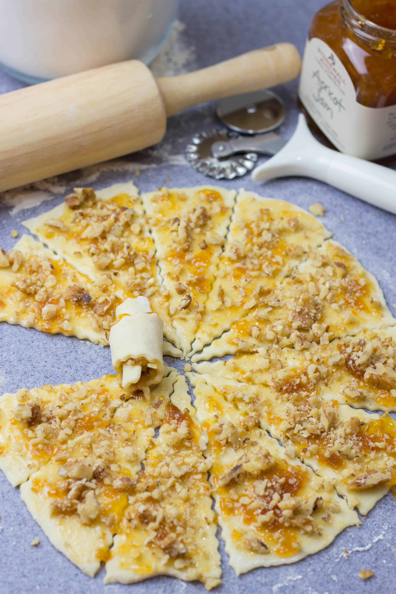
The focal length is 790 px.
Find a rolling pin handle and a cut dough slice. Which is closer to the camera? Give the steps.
Rolling pin handle: at (231, 76), depth ~ 54.4 cm
Cut dough slice: at (170, 508), depth ~ 41.4 cm
Comparison: 41.4 < 54.4
Closer to the camera: cut dough slice
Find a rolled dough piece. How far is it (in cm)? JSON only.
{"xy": [137, 344], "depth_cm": 44.0}
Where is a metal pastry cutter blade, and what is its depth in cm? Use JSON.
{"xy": [214, 163], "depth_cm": 54.8}
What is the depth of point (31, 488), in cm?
42.2
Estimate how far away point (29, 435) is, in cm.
43.1
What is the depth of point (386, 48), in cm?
48.1
